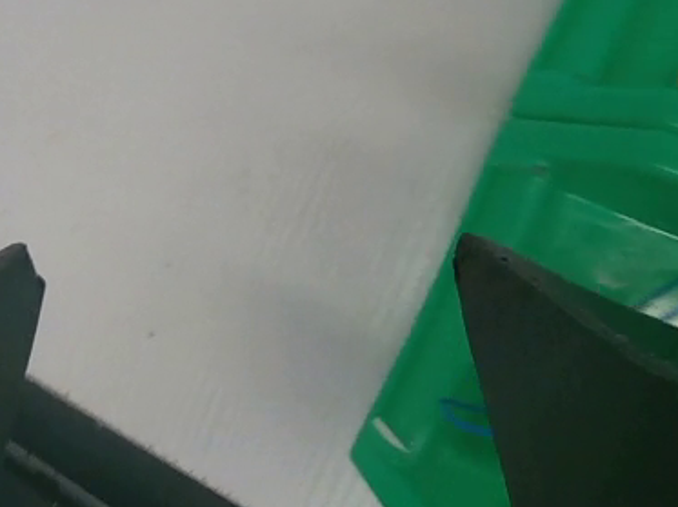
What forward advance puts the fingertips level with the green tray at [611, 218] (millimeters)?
53 millimetres
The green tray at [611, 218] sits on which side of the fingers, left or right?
right
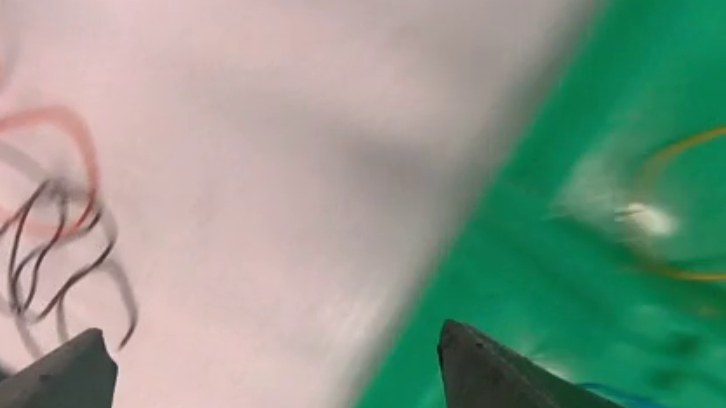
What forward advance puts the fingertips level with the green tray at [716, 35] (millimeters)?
108 millimetres
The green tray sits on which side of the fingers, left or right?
right
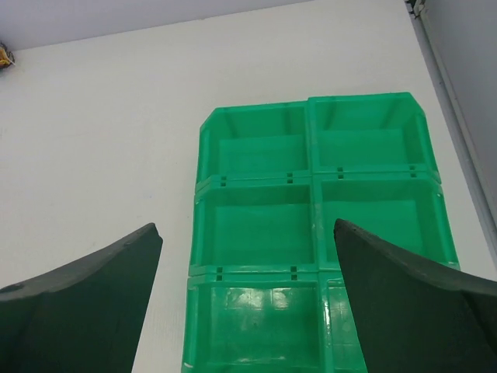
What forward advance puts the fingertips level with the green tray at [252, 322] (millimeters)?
41 millimetres
